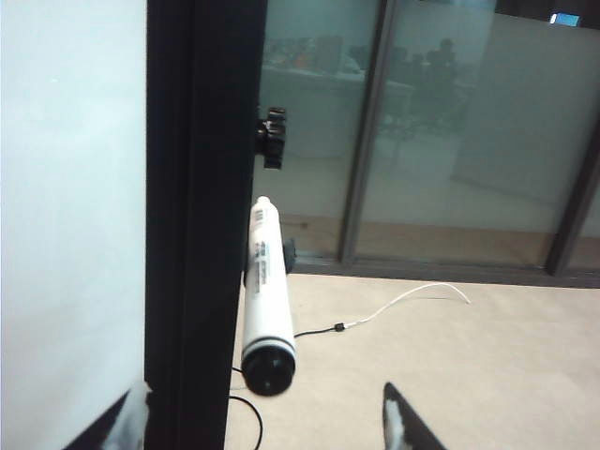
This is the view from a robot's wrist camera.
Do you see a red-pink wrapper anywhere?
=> No.
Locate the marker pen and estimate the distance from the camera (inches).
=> column 265, row 302, 5 inches
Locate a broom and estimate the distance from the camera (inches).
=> No broom in view.
